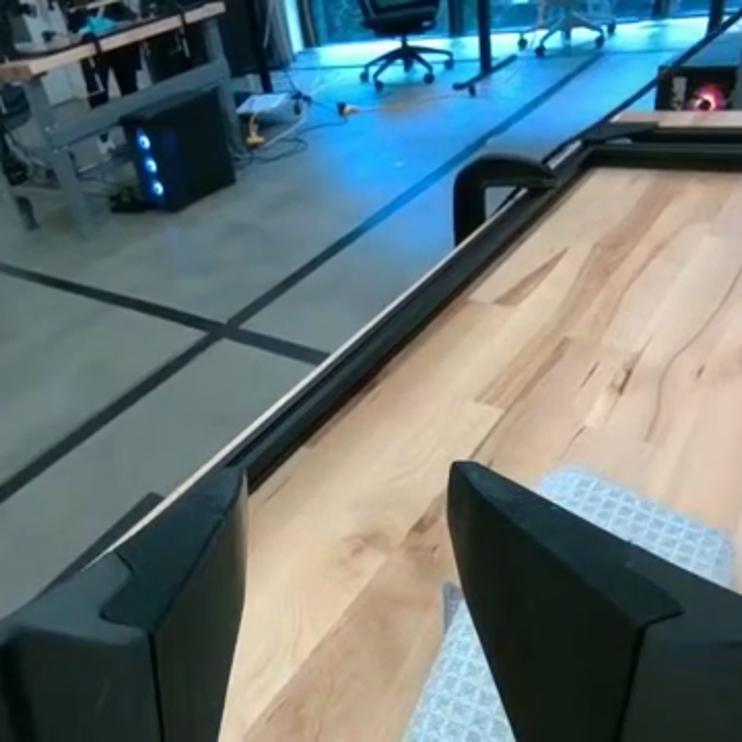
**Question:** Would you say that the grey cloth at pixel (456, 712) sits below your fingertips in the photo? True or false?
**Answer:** True

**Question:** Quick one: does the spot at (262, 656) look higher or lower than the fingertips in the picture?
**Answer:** Lower

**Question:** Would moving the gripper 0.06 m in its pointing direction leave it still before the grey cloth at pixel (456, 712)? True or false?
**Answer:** True

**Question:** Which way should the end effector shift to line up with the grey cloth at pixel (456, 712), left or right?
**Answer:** Right

